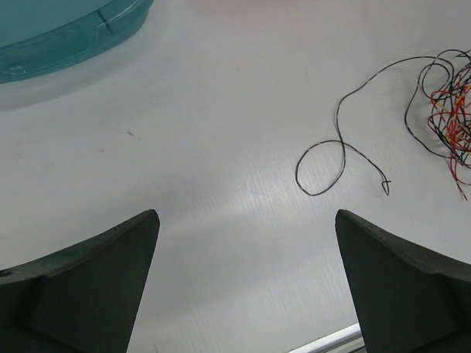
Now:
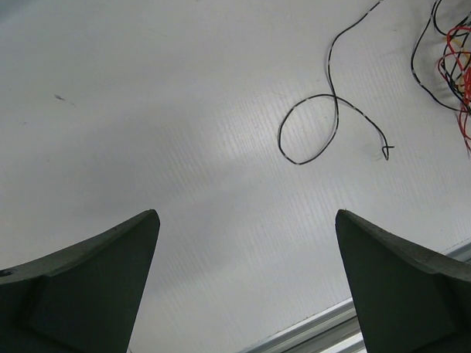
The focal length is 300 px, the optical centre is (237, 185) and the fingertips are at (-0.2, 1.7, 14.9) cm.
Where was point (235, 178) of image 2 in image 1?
[258, 204]
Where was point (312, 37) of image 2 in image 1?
[324, 98]
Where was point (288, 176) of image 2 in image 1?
[303, 205]
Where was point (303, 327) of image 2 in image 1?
[318, 351]
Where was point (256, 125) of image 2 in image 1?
[278, 162]
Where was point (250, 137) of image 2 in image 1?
[272, 171]
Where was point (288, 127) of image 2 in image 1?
[303, 164]
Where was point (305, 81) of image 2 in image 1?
[318, 130]
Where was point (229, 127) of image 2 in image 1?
[256, 162]
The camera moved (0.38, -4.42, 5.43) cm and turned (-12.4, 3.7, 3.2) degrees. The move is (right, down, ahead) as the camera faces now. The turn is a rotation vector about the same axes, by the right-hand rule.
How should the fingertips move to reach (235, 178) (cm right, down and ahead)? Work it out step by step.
Match in image 1: (258, 204)
Lens distortion: small
Without the rotation = (258, 204) rotated by (12.4, -3.7, -3.2) degrees = (238, 138)
Disparity in y = 138 − 178 = -40 px
Pixels from centre = 138 − 185 = -47 px
Depth = (focal length × move down − pixels from centre × move ahead) ÷ disparity = (300 × (-4.42) − (-47) × 5.43) ÷ (-40) = (-1326 − (-255.21)) ÷ (-40) = -1070.79 ÷ (-40) = 26.8 cm
Right of the camera = (x − centre x) × depth ÷ focal length = (235 − 237) × 26.8 ÷ 300 = -0.2 cm
Down from the camera = (y − centre y) × depth ÷ focal length = (178 − 185) × 26.8 ÷ 300 = -0.6 cm
From the fingertips = (right, down, depth) − fingertips = (-0.2, -0.6, 26.8) − (-0.2, 1.7, 14.9) = (0.0, -2.3, 11.9) cm
If I closed now, would that point be between the fingertips? no
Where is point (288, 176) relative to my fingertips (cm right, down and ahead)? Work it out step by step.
Match in image 1: (303, 205)
Lens distortion: small
Without the rotation = (303, 205) rotated by (12.4, -3.7, -3.2) degrees = (283, 137)
Disparity in y = 137 − 176 = -39 px
Pixels from centre = 137 − 185 = -48 px
Depth = (focal length × move down − pixels from centre × move ahead) ÷ disparity = (300 × (-4.42) − (-48) × 5.43) ÷ (-39) = (-1326 − (-260.64)) ÷ (-39) = -1065.36 ÷ (-39) = 27.3 cm
Right of the camera = (x − centre x) × depth ÷ focal length = (288 − 237) × 27.3 ÷ 300 = 4.6 cm
Down from the camera = (y − centre y) × depth ÷ focal length = (176 − 185) × 27.3 ÷ 300 = -0.8 cm
From the fingertips = (right, down, depth) − fingertips = (4.6, -0.8, 27.3) − (-0.2, 1.7, 14.9) = (4.8, -2.5, 12.4) cm
If I closed now, would that point be between the fingertips? no
